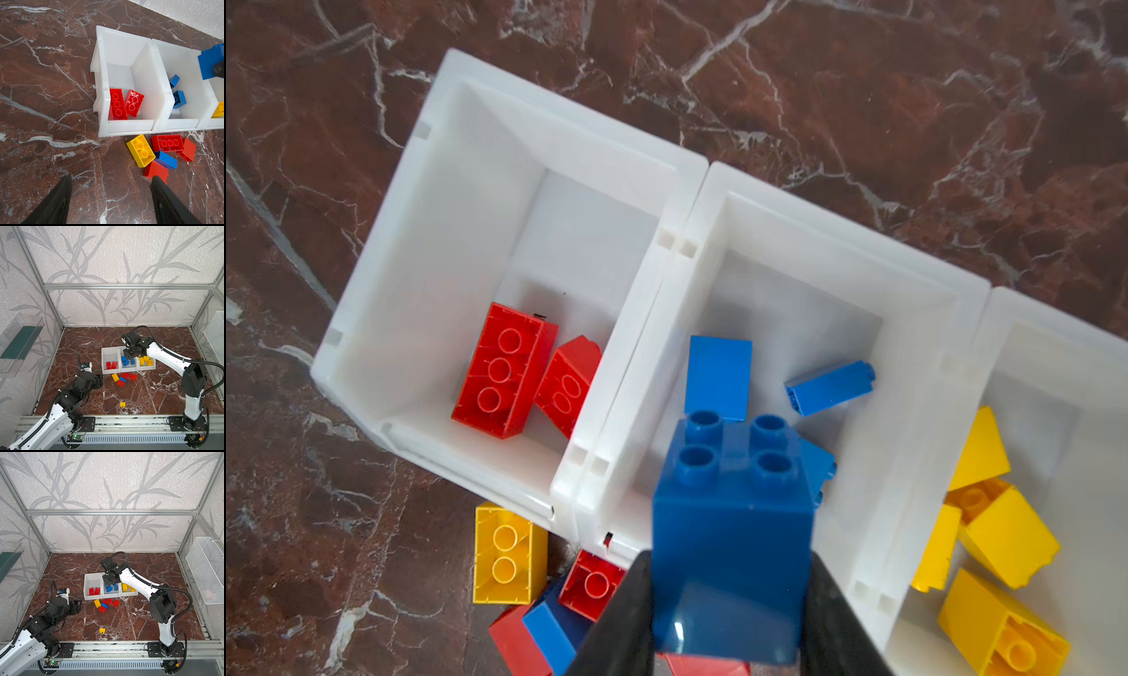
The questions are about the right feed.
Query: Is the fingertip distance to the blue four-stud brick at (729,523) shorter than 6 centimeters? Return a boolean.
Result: True
